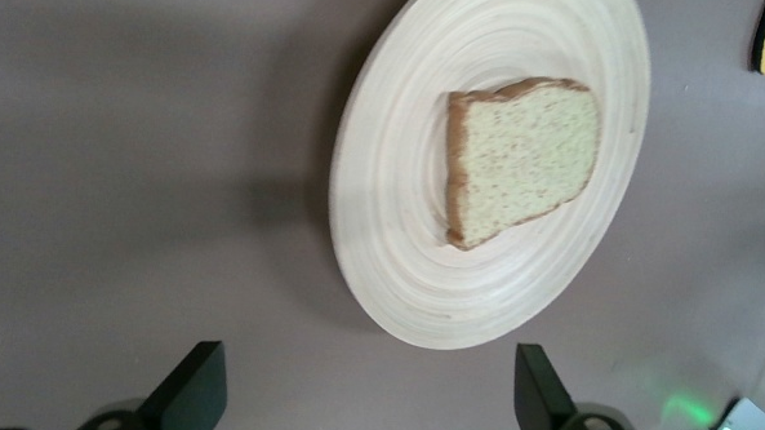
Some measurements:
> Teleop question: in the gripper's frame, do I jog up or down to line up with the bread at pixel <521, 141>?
Up.
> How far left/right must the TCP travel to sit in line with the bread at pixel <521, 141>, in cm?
Right: 9.9 cm.
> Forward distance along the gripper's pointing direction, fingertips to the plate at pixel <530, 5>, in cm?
19.0 cm.
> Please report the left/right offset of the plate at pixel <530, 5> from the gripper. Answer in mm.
Right: 98 mm.
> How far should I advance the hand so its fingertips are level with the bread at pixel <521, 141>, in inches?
8.4 in.
